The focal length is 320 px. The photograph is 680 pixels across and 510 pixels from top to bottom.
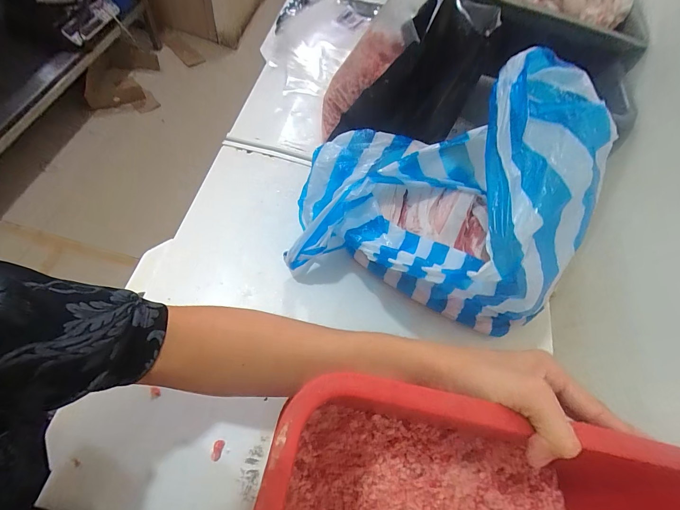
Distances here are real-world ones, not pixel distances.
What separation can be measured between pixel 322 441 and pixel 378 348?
0.607 ft

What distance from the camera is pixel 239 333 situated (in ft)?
0.985

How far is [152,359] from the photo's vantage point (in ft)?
0.947

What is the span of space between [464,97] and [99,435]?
2.354 feet

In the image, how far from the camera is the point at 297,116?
0.650 metres

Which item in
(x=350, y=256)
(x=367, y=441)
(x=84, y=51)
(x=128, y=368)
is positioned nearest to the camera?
(x=128, y=368)

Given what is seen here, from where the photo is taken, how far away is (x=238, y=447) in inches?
15.83

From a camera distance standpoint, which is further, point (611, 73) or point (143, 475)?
point (611, 73)

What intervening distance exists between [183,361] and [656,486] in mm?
428

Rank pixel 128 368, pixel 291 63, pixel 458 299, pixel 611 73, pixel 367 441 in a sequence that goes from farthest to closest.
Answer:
1. pixel 291 63
2. pixel 611 73
3. pixel 458 299
4. pixel 367 441
5. pixel 128 368

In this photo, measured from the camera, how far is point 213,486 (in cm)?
38.4

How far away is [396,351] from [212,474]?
0.300 meters

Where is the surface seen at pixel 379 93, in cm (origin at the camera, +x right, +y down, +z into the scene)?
(6.4, -26.1, 51.3)

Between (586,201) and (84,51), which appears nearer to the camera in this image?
(586,201)

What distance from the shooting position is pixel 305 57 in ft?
2.351

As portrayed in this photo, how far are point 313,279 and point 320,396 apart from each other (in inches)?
12.41

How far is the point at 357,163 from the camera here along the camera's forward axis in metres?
0.445

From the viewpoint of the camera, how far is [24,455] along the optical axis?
1.176ft

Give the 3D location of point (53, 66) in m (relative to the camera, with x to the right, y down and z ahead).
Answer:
(-1.356, -0.893, 1.500)

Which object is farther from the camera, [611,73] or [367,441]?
[611,73]

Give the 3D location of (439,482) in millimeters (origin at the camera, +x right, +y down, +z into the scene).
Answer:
(106, 242, 337)

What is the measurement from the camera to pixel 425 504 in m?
0.342

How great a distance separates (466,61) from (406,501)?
0.559 m
